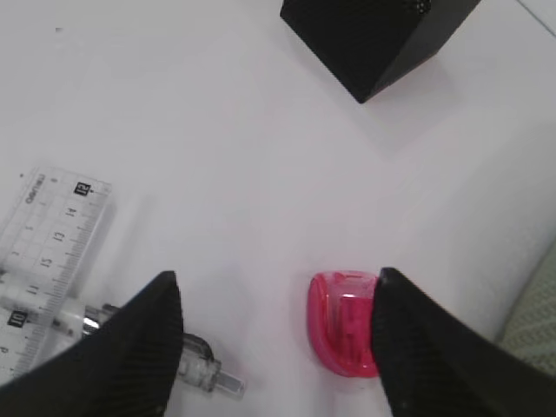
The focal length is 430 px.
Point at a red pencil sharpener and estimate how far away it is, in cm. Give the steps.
Location: (340, 295)
Edges: (342, 271), (342, 375)
Size in pixels = 375 - 271 = 104 px
Real size ≈ 4.0 cm
Depth = focal length × real size / size in pixels = 430 × 4.0 / 104 = 16.5 cm
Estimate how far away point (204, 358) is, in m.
0.16
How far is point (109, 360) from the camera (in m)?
0.07
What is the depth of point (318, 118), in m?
0.23
